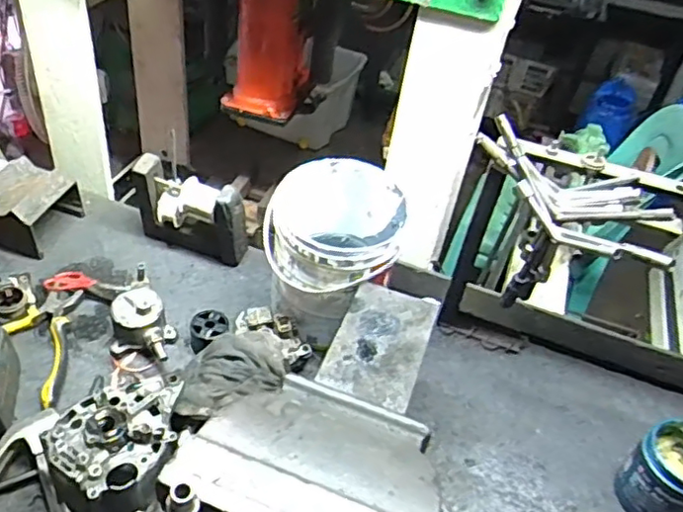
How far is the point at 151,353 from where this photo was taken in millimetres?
836

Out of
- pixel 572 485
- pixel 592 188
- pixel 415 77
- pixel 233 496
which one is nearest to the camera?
pixel 233 496

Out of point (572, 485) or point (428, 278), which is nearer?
point (572, 485)

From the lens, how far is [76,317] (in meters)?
0.877

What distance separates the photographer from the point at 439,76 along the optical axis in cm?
88.9

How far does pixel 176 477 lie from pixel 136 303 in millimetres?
441

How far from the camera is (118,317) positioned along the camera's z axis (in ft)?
2.690

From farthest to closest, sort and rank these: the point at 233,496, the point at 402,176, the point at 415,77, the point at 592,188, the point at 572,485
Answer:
1. the point at 402,176
2. the point at 415,77
3. the point at 572,485
4. the point at 592,188
5. the point at 233,496

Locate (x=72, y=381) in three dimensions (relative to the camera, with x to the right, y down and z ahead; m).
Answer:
(-0.354, 0.164, 0.806)

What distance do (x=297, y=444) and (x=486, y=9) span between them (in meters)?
0.578

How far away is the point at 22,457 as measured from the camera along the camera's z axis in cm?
71.9

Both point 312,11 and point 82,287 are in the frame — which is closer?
point 82,287

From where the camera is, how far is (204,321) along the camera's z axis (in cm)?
85.6

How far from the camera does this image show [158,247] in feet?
3.309

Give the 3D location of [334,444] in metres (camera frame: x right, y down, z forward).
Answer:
(-0.006, 0.149, 0.497)

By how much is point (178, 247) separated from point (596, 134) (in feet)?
2.486

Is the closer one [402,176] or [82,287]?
[82,287]

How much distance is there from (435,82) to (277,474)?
2.049ft

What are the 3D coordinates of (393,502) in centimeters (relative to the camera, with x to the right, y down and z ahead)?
(3.7, 17.7, 45.6)

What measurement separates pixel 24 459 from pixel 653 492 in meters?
0.723

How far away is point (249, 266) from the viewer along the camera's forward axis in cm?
100.2

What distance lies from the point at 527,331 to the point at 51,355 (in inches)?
26.79

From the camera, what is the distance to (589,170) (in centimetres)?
71.7
